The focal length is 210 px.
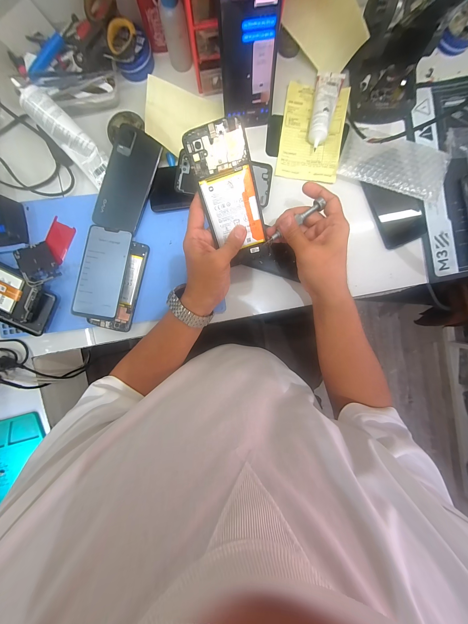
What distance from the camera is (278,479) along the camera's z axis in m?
0.18

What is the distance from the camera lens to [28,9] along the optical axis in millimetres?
292

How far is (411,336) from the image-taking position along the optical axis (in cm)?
117.3

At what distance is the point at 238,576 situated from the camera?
0.13m

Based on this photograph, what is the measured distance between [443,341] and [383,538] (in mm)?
1453

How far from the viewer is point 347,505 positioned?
17.9 centimetres

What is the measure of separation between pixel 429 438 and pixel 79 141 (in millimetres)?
1874

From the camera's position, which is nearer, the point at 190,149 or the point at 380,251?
the point at 190,149

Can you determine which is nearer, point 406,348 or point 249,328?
point 249,328

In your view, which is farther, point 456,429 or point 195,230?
point 456,429

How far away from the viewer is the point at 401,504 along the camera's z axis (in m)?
0.20

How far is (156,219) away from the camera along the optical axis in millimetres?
352

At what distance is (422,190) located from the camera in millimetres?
343

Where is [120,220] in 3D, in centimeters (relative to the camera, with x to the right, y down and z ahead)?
(-18.5, -14.9, 34.4)

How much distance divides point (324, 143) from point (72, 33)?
1.350ft

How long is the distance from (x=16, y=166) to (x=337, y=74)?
551 mm

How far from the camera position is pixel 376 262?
38.0 cm

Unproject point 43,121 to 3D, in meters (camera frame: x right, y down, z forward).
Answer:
(-0.274, -0.275, 0.304)

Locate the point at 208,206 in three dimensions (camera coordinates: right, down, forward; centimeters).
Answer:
(-3.3, -13.9, 27.7)

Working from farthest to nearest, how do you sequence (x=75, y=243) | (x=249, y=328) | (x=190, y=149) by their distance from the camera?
(x=249, y=328) > (x=75, y=243) > (x=190, y=149)

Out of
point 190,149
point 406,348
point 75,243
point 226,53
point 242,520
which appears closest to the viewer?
point 242,520

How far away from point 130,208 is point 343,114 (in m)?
0.39

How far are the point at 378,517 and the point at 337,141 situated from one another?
0.50 metres
